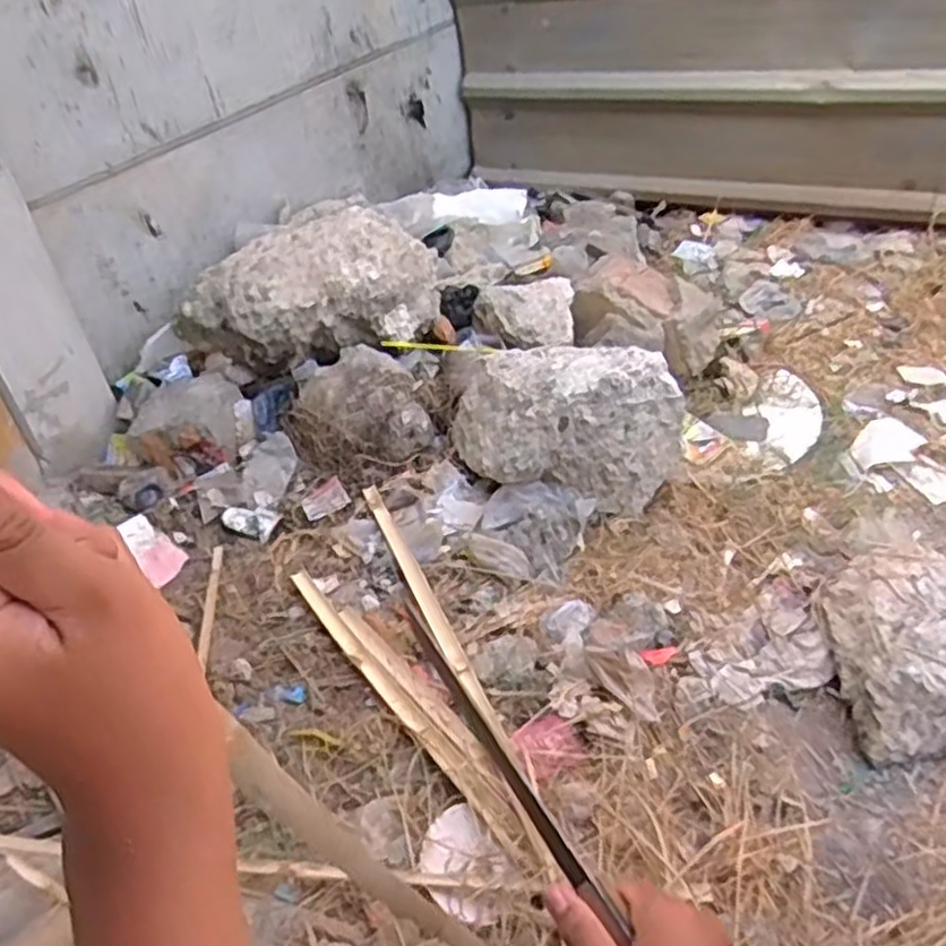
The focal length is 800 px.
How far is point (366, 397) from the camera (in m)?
1.342
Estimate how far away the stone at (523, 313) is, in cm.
151.2
